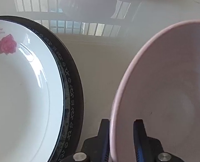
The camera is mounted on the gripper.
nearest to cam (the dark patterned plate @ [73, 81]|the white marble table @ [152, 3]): The dark patterned plate
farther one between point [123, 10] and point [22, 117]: Point [123, 10]
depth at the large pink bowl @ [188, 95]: 152 millimeters
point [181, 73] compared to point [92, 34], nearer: Point [181, 73]
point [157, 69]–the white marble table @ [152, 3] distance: 188 millimeters
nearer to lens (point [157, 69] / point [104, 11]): Point [157, 69]
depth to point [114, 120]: 91 millimeters
